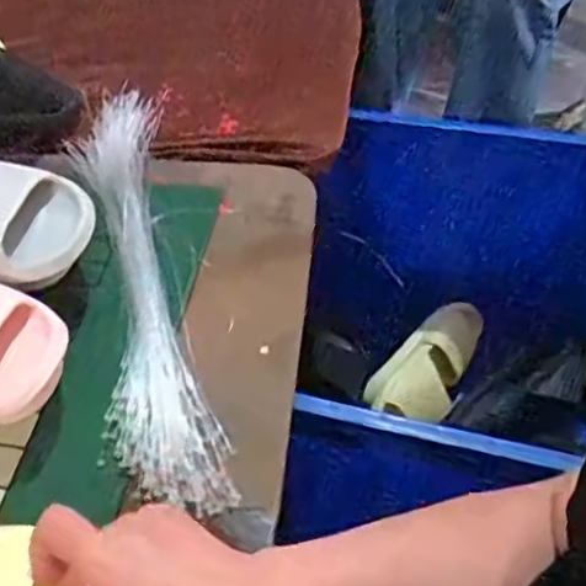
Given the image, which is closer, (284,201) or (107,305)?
(107,305)

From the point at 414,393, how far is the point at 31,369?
2.397 feet

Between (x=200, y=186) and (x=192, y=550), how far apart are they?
1.268 ft

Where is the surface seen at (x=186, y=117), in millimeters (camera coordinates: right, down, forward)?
(-119, -195, 786)

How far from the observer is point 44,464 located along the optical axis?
0.517 metres

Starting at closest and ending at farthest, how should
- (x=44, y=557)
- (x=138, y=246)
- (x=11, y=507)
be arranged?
(x=44, y=557), (x=11, y=507), (x=138, y=246)

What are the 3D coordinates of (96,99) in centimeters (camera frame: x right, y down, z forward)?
(-22.5, -22.1, 80.0)

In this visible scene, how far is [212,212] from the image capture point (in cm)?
67.5

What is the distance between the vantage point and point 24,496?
502 millimetres

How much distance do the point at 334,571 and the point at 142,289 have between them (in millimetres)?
293

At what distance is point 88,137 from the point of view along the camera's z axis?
73.2 centimetres

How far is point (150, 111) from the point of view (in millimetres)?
747

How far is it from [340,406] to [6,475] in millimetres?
290

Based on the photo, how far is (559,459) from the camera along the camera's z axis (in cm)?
63.6

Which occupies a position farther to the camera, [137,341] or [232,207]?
[232,207]

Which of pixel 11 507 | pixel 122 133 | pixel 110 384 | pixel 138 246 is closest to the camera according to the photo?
pixel 11 507

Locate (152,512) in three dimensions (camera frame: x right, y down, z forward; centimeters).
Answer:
(-7.8, 12.0, 40.1)

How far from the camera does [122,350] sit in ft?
1.876

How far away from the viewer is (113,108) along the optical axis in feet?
2.500

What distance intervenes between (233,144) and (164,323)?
0.234 meters

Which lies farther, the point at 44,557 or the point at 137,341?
the point at 137,341

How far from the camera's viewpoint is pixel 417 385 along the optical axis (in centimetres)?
112.3

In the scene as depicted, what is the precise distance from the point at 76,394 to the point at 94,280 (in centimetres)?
11.4
